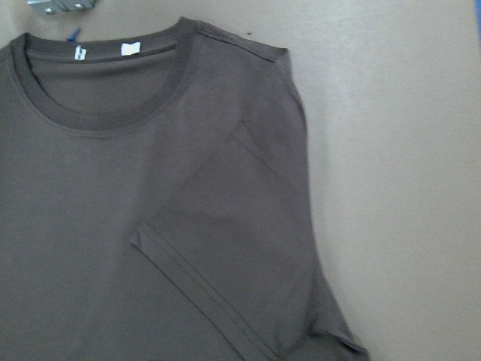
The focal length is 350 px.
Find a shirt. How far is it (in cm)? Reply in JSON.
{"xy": [158, 241], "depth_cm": 32.5}
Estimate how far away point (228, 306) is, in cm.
31.0
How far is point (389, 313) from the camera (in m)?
0.298
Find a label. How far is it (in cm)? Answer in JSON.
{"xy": [129, 49], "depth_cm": 35.2}
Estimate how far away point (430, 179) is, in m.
0.308
